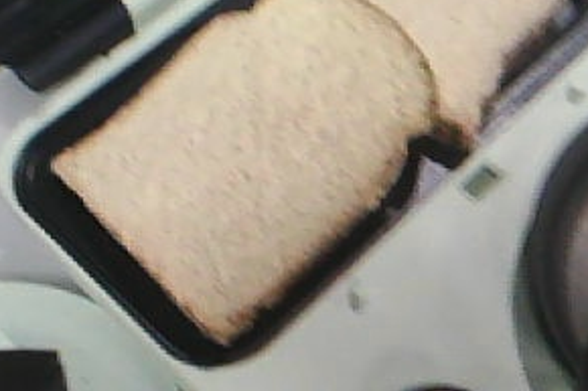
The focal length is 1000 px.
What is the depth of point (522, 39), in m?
0.401
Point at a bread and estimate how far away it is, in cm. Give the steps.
Location: (260, 144)
Edge pixels: (134, 258), (390, 22)
Size in the image = √((390 − 134)² + (258 − 22)²) = 348 px
Physical size ≈ 13.2 cm
Distance = focal length × physical size ÷ size in the image = 1000 × 13.2 ÷ 348 = 37.9 cm
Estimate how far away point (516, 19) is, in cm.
40.3
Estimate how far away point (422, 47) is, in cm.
39.9
